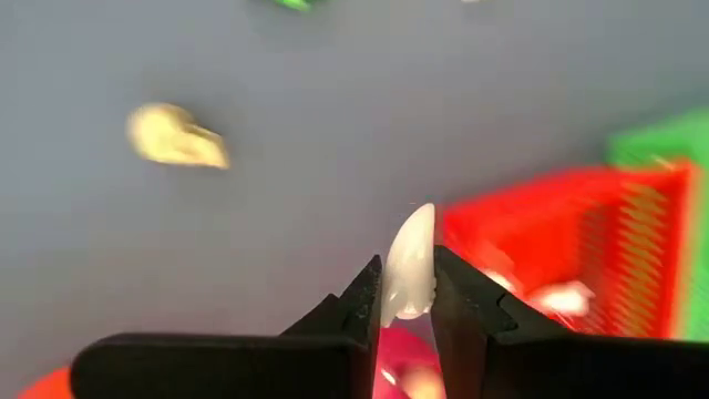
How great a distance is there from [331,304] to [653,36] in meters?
0.23

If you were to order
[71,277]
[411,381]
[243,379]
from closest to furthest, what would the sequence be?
[243,379]
[71,277]
[411,381]

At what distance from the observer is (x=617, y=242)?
196mm

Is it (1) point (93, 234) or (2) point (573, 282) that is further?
(2) point (573, 282)

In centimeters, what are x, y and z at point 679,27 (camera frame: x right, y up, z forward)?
(17.6, 9.6, 19.5)

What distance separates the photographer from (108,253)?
155 mm

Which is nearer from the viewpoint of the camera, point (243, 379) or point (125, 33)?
point (243, 379)

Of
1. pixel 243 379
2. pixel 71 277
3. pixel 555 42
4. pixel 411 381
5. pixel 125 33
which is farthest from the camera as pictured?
pixel 411 381

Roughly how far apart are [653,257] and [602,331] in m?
0.07

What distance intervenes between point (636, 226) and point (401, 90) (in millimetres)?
141

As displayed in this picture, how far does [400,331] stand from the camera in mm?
206

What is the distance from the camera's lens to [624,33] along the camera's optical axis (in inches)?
7.40

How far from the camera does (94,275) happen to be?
157 millimetres

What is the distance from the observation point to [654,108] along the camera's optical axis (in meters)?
0.21

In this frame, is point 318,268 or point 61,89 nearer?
point 61,89

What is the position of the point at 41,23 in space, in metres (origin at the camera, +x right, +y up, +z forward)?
(-0.112, 0.063, 0.126)

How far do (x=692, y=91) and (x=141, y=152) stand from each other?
29.8cm

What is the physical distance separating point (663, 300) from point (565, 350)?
7.95 inches

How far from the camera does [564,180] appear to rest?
19.7 centimetres

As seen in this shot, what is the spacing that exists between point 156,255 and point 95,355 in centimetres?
14.2

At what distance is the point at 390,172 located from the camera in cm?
17.8

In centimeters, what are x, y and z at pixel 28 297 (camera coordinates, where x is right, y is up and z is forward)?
(-14.1, -4.1, 15.2)

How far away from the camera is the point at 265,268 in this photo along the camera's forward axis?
176 millimetres
